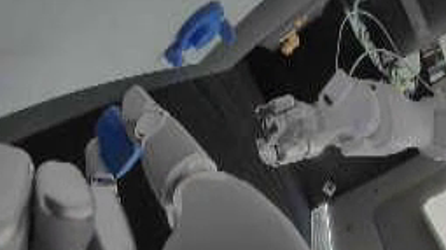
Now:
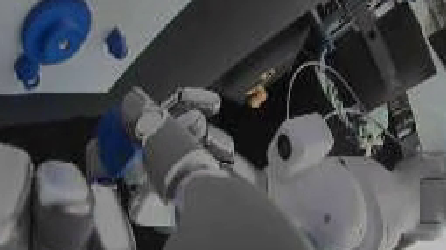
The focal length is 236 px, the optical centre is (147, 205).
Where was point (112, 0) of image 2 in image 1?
[231, 0]
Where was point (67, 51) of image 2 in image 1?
[205, 39]
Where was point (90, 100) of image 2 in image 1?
[183, 68]
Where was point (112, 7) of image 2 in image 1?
[229, 4]
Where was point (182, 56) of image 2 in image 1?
[250, 26]
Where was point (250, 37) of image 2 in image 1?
[299, 2]
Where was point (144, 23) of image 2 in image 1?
[240, 10]
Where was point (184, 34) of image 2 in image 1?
[257, 11]
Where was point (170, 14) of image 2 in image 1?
[256, 2]
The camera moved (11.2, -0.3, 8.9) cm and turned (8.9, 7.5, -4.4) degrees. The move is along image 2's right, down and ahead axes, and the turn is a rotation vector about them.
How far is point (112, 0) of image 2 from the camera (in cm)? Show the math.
Match in image 1: (231, 0)
Lens distortion: too large to triangulate
Depth ≈ 18.2 cm
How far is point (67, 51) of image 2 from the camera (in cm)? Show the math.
Match in image 1: (205, 39)
Lens distortion: too large to triangulate
Depth ≈ 18.0 cm
